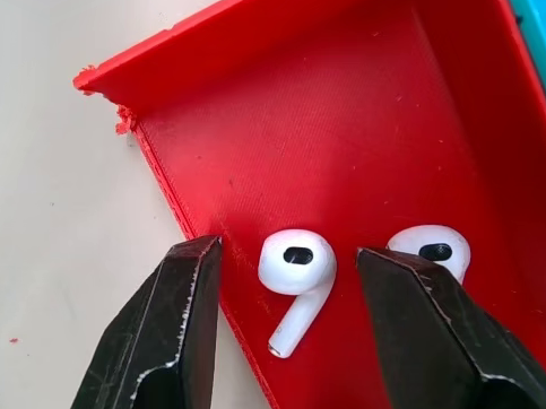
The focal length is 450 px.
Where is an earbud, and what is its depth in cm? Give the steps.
Position in the image: (297, 263)
Edge pixels: (297, 229), (297, 342)
Apparent size = 342 - 229 = 113 px
Actual size ≈ 2.7 cm
Depth = focal length · actual size / apparent size = 450 · 2.7 / 113 = 10.8 cm
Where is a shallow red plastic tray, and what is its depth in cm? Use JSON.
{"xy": [353, 99], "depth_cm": 10.7}
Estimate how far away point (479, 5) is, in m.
0.08
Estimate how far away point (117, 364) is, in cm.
6.2
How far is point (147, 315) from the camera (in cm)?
6.8
